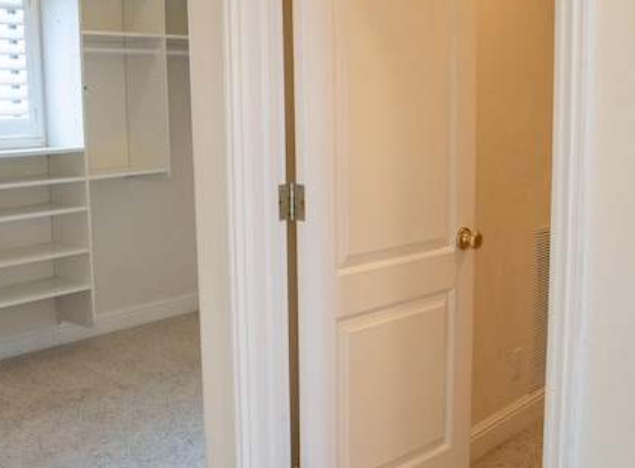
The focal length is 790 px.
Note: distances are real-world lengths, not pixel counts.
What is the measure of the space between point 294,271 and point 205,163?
1.23 feet

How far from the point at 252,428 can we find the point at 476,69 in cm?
145

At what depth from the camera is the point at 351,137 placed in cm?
210

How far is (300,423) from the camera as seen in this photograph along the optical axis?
212 cm

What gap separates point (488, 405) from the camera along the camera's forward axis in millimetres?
3148

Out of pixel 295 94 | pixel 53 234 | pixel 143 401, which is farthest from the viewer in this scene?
pixel 53 234

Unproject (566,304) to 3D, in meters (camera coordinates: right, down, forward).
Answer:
(0.42, 0.12, 1.36)

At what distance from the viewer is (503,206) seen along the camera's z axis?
120 inches

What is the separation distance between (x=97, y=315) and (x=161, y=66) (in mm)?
1566

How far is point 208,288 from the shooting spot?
216 cm

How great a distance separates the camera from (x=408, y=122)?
7.39 feet

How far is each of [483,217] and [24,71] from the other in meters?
2.75

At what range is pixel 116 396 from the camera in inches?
151

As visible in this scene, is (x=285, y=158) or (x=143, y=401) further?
(x=143, y=401)

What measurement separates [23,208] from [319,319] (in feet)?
9.08

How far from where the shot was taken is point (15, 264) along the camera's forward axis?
4076mm

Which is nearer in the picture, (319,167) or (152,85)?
(319,167)

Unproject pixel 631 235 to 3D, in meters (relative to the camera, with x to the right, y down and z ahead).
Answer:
(0.50, 0.00, 1.27)

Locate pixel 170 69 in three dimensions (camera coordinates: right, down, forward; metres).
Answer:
(-0.94, -1.05, 5.01)

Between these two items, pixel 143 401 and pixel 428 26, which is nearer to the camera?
pixel 428 26

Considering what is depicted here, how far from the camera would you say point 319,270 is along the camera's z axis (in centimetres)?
207

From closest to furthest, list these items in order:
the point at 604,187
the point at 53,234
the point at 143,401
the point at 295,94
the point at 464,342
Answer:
the point at 604,187 < the point at 295,94 < the point at 464,342 < the point at 143,401 < the point at 53,234

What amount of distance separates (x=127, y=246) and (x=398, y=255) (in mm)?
3047
